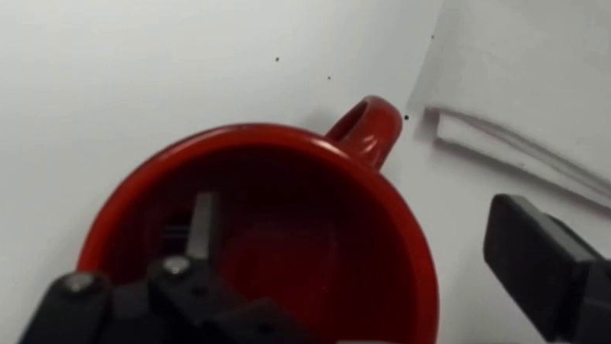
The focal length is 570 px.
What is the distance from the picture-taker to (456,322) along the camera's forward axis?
0.233 m

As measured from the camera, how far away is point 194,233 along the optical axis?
0.437 feet

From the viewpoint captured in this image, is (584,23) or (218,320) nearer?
(218,320)

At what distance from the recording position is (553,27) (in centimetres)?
22.1

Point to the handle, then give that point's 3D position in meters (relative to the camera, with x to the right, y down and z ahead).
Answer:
(383, 128), at (0.024, -0.014, 0.183)

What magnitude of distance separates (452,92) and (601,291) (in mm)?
110

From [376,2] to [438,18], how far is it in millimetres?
26

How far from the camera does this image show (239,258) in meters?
0.208

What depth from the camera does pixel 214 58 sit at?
22.0 centimetres

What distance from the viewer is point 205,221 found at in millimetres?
140

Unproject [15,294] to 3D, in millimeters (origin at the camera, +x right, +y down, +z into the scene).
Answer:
(-112, 47, 212)

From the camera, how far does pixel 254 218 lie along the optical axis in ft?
0.674

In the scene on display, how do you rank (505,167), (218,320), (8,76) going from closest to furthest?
(218,320) < (8,76) < (505,167)

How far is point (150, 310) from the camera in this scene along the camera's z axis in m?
0.111

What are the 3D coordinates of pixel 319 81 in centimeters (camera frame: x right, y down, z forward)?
(0.5, -3.6, 22.5)

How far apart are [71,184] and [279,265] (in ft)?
0.282

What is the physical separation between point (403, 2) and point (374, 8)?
0.012m
